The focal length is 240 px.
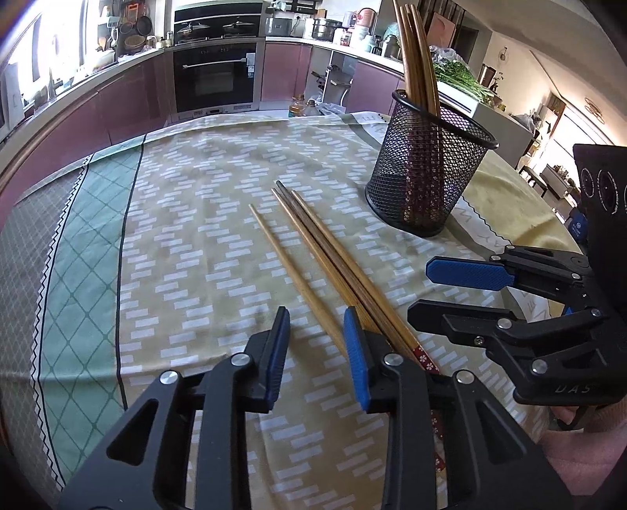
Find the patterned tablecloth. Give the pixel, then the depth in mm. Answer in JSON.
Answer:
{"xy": [188, 235], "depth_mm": 153}

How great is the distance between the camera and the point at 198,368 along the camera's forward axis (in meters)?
0.10

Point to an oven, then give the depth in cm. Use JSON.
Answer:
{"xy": [215, 79], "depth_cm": 161.5}

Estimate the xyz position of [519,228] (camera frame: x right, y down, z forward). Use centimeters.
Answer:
(26.9, -3.3, 23.4)

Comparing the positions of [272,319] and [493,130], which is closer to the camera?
[272,319]

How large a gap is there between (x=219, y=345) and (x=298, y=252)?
0.255 ft

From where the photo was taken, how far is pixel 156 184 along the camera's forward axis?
0.590 feet

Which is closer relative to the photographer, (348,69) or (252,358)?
(252,358)

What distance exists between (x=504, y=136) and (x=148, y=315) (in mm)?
1155

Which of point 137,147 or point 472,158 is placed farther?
point 137,147

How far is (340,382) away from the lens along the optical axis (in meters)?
0.11

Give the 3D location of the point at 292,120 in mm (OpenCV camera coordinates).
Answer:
(-31, -175, 282)

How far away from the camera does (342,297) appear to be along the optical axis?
5.59 inches

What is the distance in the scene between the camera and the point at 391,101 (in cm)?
91.6

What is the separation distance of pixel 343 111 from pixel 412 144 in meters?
1.56

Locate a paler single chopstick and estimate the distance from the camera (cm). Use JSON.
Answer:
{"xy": [289, 267], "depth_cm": 15.1}

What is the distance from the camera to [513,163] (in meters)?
0.83

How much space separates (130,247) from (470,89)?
100.8 centimetres

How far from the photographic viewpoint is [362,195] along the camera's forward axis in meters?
0.21

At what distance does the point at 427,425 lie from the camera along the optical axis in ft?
0.15

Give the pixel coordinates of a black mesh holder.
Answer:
[427, 184]
